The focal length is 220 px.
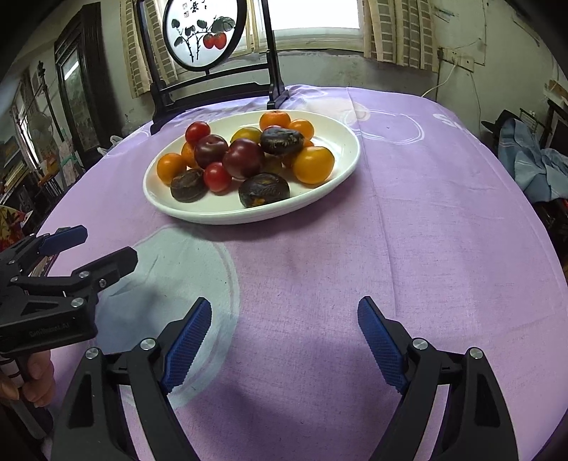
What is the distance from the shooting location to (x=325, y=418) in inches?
3.49

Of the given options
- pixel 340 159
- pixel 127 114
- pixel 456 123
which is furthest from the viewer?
pixel 127 114

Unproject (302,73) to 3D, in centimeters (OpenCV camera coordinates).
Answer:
(8.5, -82.3, 83.9)

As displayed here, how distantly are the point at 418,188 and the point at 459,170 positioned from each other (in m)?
0.100

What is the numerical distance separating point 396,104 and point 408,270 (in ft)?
1.398

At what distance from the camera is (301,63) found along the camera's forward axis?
79.4 cm

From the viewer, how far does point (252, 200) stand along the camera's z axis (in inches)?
6.58

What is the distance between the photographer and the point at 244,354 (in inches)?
4.71

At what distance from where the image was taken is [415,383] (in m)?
0.050

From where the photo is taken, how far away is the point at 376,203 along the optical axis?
7.47 inches

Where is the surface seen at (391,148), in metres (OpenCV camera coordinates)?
(0.143, -0.126, 0.250)

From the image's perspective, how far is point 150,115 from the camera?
3.577ft

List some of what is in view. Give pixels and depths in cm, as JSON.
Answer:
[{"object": "white oval plate", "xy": [341, 135], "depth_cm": 24.7}, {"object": "purple tablecloth", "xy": [426, 213], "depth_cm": 17.3}]

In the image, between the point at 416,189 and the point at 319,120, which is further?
the point at 319,120

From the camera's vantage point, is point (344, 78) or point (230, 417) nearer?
point (230, 417)

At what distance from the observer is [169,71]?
0.795 metres

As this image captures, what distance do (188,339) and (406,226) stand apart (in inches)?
7.03

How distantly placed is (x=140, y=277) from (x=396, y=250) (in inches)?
8.60
